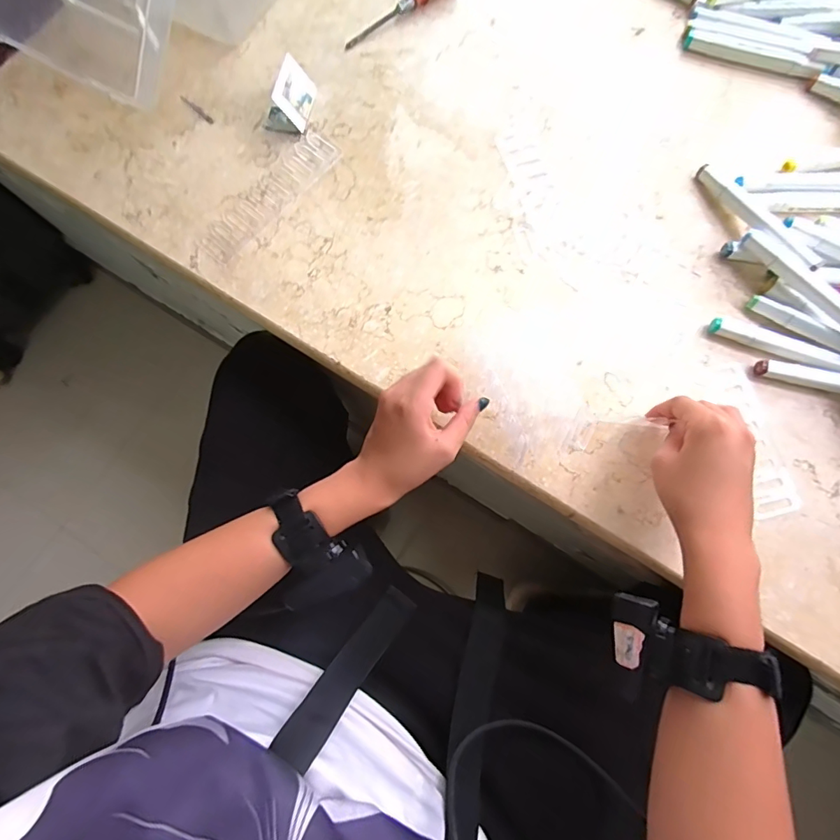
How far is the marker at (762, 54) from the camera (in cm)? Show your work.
Edge pixels: (682, 38), (821, 72)
Physical size across the line of sight ≈ 15.8 cm
Size in pixels = √((821 − 682)² + (72 − 38)²) = 143 px
Focal length ≈ 460 px
Distance from the camera = focal length × physical size ÷ size in pixels = 460 × 15.8 ÷ 143 = 50.8 cm
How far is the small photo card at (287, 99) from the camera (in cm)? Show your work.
Edge pixels: (290, 54), (266, 129)
Physical size across the line of sight ≈ 8.4 cm
Size in pixels = √((290 − 266)² + (129 − 54)²) = 79 px
Distance from the camera = focal length × physical size ÷ size in pixels = 460 × 8.4 ÷ 79 = 48.9 cm
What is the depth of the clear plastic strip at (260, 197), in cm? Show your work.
Edge pixels: (191, 266), (327, 140)
Physical size across the line of sight ≈ 19.4 cm
Size in pixels = √((327 − 191)² + (266 − 140)²) = 185 px
Distance from the camera = focal length × physical size ÷ size in pixels = 460 × 19.4 ÷ 185 = 48.2 cm
